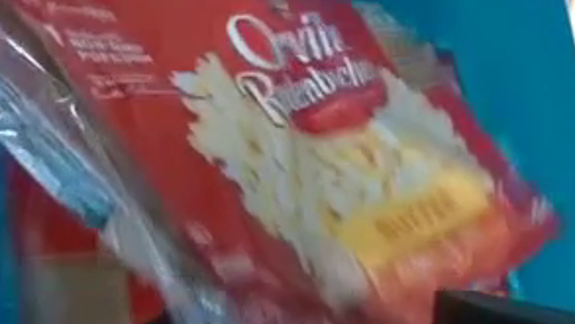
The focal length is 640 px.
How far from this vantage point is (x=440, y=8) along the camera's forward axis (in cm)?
22.4

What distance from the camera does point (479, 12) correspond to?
0.22 meters

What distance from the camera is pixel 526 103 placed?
0.23m

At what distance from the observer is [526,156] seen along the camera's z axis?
0.734ft

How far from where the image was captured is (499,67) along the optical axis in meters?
0.23

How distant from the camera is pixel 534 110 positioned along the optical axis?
224mm

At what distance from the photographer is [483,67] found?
0.23m
